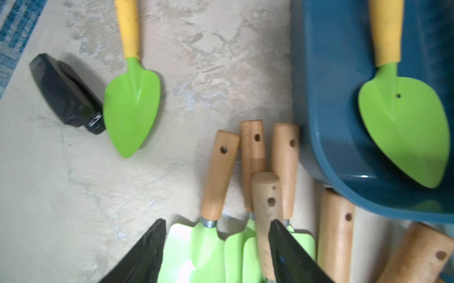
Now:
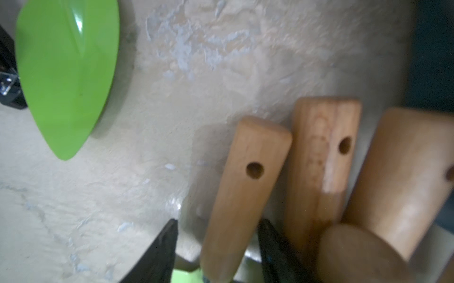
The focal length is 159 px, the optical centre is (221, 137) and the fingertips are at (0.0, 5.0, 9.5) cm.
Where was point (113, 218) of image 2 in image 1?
[145, 198]
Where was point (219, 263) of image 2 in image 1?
[210, 202]
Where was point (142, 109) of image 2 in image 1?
[168, 131]
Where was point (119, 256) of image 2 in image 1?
[147, 224]
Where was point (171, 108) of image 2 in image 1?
[183, 130]
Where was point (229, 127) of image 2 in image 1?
[214, 138]
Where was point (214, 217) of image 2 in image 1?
[207, 177]
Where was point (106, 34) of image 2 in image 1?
[152, 95]
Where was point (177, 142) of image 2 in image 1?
[186, 148]
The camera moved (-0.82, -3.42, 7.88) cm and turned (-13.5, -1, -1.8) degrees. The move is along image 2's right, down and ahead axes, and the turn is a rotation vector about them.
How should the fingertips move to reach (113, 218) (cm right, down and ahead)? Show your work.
Match in image 1: (145, 198)
Lens distortion: small
Without the rotation = (145, 198) rotated by (13.5, 1, 1.8) degrees = (151, 155)
Shift in y = 155 - 218 = -63 px
Pixels from centre = 155 - 137 = 18 px
Depth = (focal length * move down - pixels from centre * move ahead) / shift = (159 * (-3.42) - 18 * 7.88) / (-63) = (-543.78 - 141.84) / (-63) = -685.62 / (-63) = 10.9 cm
Right of the camera ≈ -7.4 cm
Down from the camera ≈ 5.2 cm
Offset = (right, down, depth) - fingertips = (-7.4, 5.2, 10.9) - (0.0, 5.0, 9.5) = (-7.4, 0.2, 1.4) cm
Would the fingertips close on that exact spot? no
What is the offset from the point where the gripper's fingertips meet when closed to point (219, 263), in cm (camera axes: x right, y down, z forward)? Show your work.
Match in image 1: (210, 202)
Lens distortion: small
Without the rotation = (210, 202) rotated by (13.5, 1, 1.8) degrees = (212, 161)
Shift in y = 161 - 263 = -102 px
Pixels from centre = 161 - 137 = 24 px
Depth = (focal length * move down - pixels from centre * move ahead) / shift = (159 * (-3.42) - 24 * 7.88) / (-102) = (-543.78 - 189.12) / (-102) = -732.9 / (-102) = 7.2 cm
Right of the camera ≈ -0.1 cm
Down from the camera ≈ 5.4 cm
Offset = (right, down, depth) - fingertips = (-0.1, 5.4, 7.2) - (0.0, 5.0, 9.5) = (-0.1, 0.4, -2.3) cm
Would the fingertips close on that exact spot? yes
